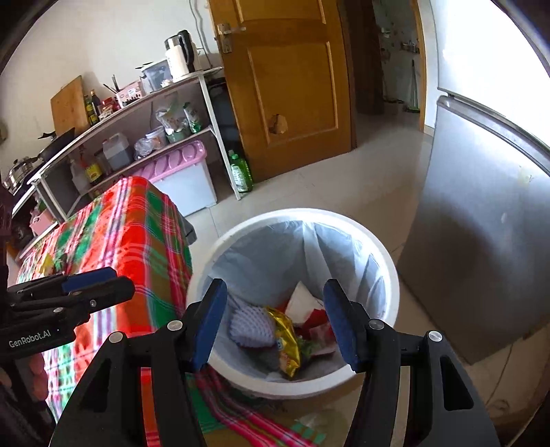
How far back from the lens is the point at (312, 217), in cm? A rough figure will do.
30cm
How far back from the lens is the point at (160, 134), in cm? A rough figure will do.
104cm
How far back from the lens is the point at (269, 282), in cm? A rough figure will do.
35cm
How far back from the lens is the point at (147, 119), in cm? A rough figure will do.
105cm
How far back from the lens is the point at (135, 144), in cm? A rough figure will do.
102cm
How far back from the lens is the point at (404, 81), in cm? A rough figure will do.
210cm
